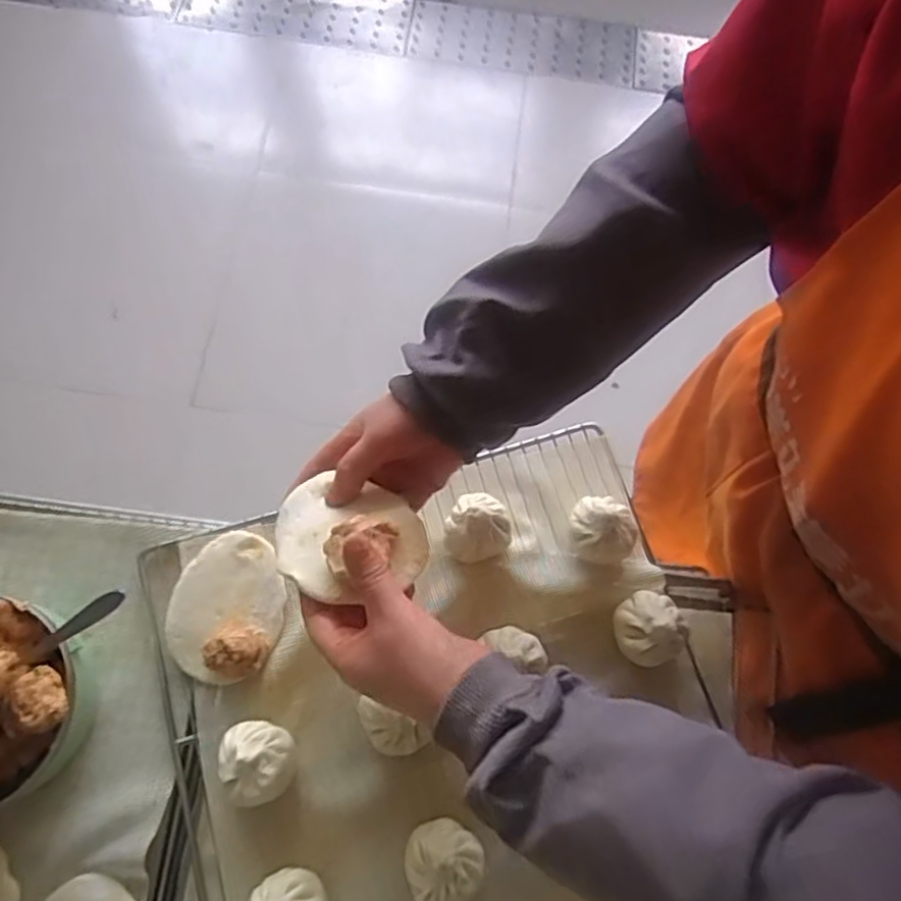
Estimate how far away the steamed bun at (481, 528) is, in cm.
54.3
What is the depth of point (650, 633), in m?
0.512
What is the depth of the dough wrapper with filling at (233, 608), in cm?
52.8
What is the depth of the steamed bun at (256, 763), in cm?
48.7
